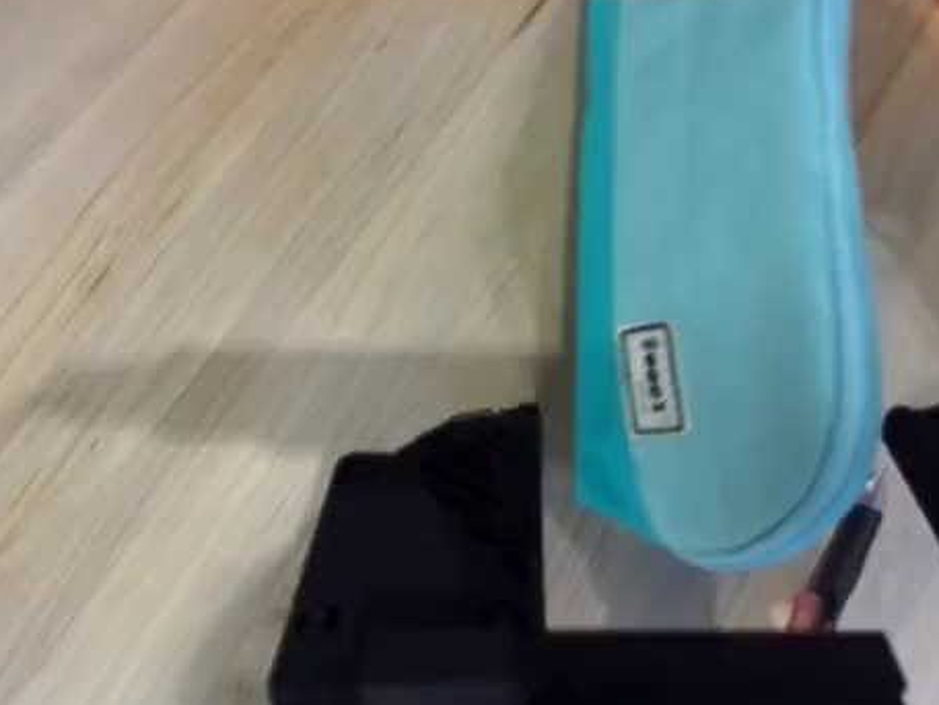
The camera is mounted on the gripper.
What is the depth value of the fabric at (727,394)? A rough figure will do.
~20 centimeters.
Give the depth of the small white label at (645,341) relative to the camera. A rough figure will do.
~22 centimeters.
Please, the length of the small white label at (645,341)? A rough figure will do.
~3 centimeters.
